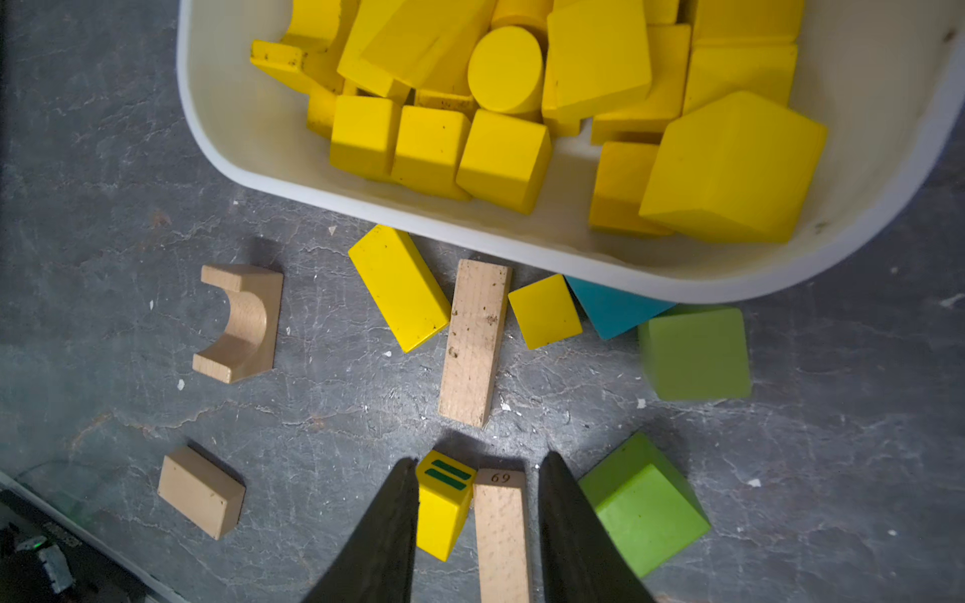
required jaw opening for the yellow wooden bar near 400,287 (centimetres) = 3.3
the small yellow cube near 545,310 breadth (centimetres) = 2.4
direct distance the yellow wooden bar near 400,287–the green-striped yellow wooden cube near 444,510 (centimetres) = 10.1
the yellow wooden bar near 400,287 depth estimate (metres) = 0.174
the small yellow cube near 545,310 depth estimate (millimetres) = 142
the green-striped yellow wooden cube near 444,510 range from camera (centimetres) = 15.7
